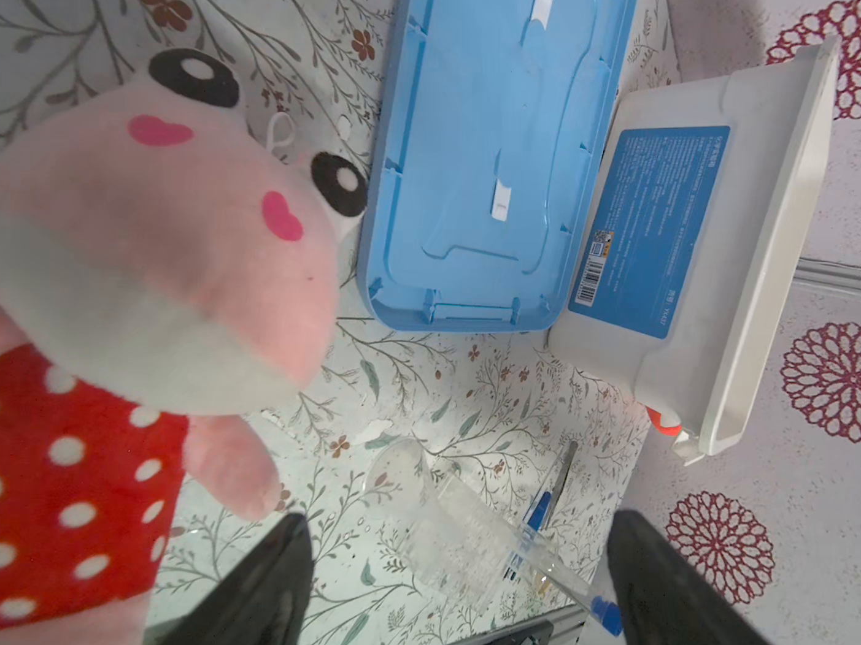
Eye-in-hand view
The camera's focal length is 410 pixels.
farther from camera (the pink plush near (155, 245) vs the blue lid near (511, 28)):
blue lid
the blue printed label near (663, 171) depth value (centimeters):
38.5
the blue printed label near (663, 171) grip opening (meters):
0.096
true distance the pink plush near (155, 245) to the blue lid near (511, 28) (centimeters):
27.3
